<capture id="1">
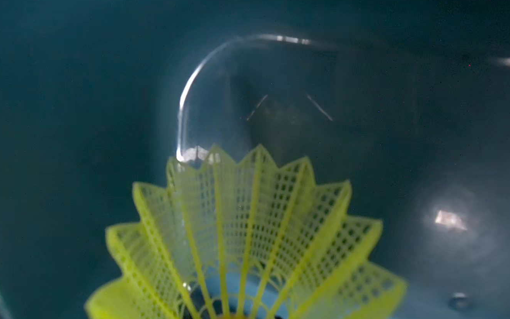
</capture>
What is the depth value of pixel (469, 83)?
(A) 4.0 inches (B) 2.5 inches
(B)
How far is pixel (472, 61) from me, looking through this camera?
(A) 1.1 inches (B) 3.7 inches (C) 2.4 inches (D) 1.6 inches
(C)
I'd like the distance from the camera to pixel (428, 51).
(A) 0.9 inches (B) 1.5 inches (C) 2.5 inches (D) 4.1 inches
(C)
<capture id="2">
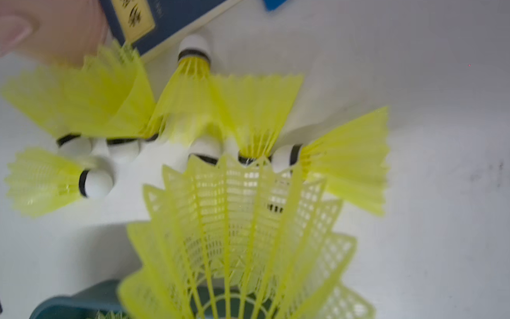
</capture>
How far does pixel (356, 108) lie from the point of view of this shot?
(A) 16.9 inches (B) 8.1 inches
(B)
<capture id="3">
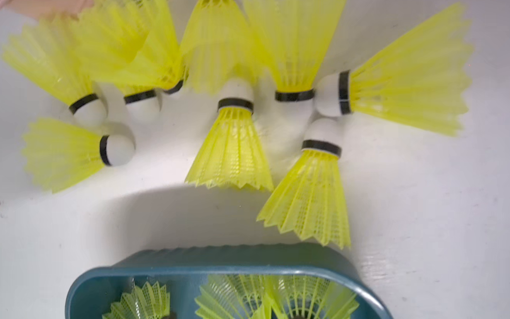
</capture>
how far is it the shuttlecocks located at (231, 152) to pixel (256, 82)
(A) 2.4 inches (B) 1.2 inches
(A)
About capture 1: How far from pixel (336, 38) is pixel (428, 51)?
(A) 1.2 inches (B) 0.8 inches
(B)
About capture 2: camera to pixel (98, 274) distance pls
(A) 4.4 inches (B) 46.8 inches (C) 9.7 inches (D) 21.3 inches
(C)
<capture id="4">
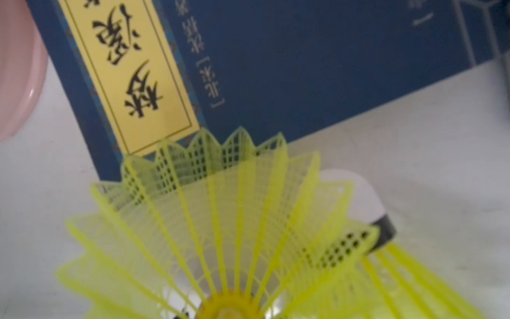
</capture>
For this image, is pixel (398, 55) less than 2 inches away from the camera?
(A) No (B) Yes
(A)
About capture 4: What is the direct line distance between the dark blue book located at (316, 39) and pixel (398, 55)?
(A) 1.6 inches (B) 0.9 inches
(B)
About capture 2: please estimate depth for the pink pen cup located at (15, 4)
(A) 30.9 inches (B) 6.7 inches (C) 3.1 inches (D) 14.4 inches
(B)
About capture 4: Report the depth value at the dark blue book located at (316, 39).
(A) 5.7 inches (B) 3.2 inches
(B)
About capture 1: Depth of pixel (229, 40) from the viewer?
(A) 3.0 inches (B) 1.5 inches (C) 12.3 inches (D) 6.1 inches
(A)
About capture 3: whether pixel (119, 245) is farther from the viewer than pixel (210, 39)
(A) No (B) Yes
(B)
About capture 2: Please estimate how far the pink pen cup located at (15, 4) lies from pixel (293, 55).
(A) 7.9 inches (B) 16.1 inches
(A)
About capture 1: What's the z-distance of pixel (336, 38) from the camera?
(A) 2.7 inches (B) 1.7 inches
(A)
